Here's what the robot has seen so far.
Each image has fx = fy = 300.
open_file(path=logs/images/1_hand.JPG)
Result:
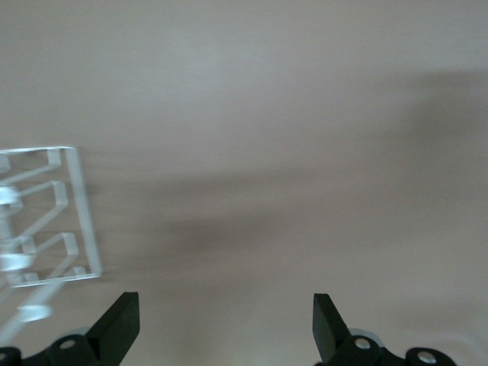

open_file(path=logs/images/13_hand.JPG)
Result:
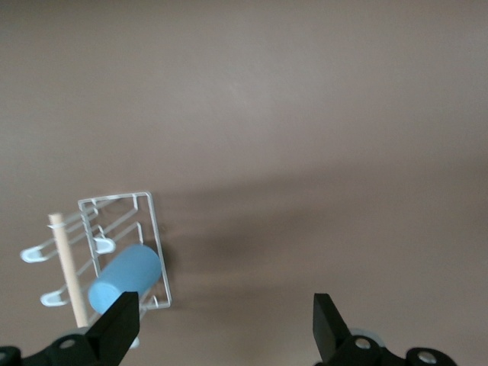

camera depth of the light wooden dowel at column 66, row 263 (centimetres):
38.7
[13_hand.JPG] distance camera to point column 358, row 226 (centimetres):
54.2
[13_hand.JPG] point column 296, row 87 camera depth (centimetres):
50.0
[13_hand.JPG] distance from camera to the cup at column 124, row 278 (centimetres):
43.4
